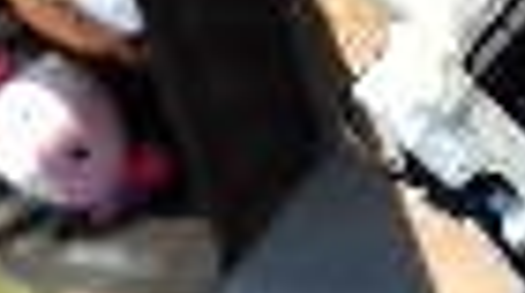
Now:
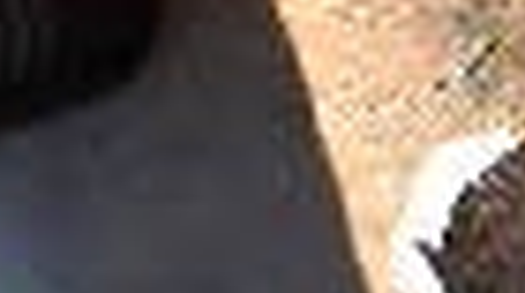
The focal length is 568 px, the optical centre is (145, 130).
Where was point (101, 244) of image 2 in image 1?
[283, 252]
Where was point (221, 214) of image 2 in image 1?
[355, 238]
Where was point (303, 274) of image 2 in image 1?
[399, 265]
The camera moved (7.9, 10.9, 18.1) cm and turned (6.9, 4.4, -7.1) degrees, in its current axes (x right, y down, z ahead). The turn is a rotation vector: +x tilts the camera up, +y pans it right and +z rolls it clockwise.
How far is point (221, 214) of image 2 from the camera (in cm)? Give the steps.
Same point in image 1: (355, 238)
Lens distortion: too large to triangulate
Depth ≈ 20.1 cm
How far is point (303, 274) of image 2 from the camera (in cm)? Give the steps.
Same point in image 1: (399, 265)
Lens distortion: too large to triangulate
Depth ≈ 18.5 cm
